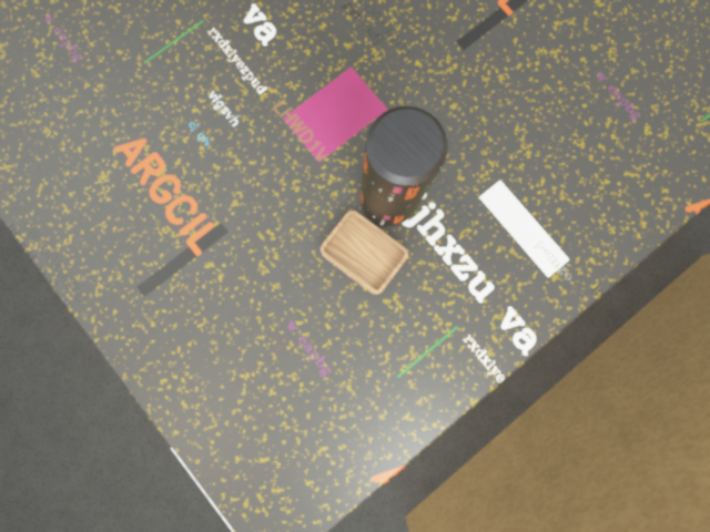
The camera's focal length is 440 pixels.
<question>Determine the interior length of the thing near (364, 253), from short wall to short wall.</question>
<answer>About 61 millimeters</answer>
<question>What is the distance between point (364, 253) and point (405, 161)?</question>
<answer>About 138 millimeters</answer>
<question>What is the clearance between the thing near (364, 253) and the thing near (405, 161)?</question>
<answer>About 4 millimeters</answer>
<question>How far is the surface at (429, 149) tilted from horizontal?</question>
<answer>About 0 deg</answer>
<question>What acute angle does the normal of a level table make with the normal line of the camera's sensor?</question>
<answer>About 7 deg</answer>
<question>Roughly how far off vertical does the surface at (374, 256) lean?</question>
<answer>About 90 deg</answer>
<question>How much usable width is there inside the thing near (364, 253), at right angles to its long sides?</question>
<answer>About 43 millimeters</answer>
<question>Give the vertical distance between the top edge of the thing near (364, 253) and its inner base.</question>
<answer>About 11 millimeters</answer>
